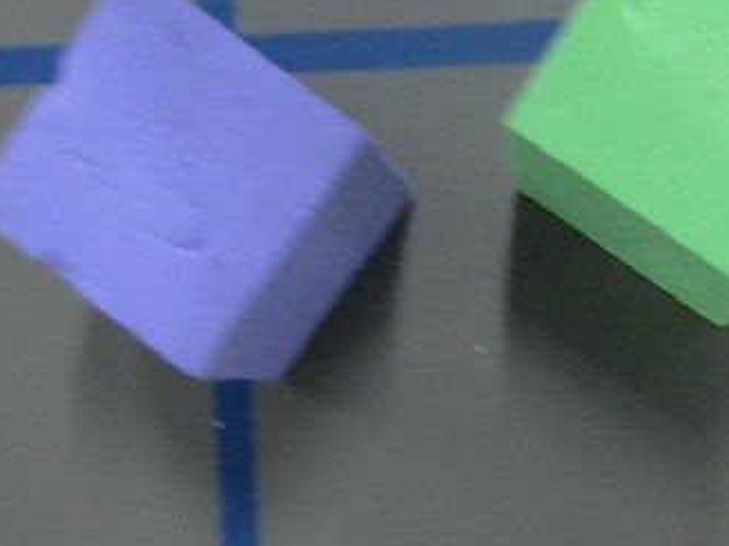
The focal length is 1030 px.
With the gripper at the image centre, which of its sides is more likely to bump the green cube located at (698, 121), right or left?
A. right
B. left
A
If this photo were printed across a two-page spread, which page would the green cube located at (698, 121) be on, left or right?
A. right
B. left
A
